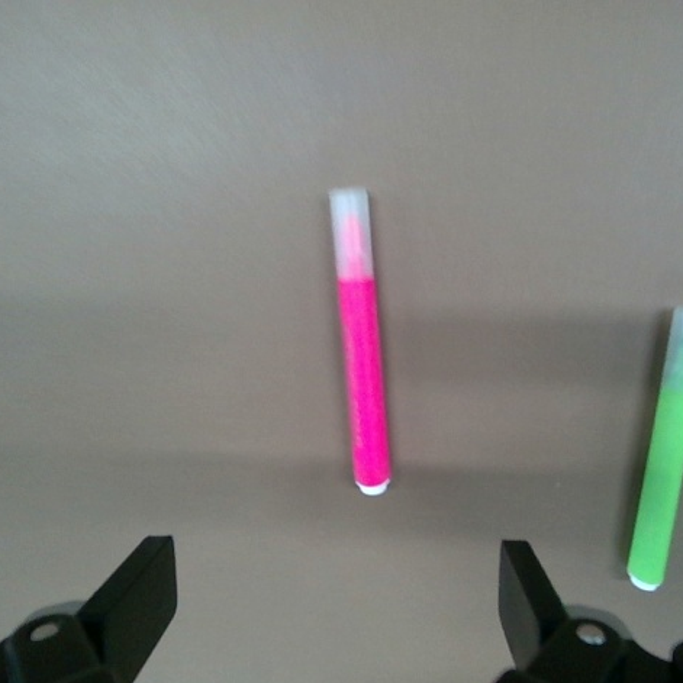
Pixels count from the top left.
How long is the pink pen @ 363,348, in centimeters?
Approximately 13.5 cm
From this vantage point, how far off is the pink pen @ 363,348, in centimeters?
Approximately 24.0 cm
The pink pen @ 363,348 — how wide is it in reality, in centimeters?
Approximately 1.6 cm
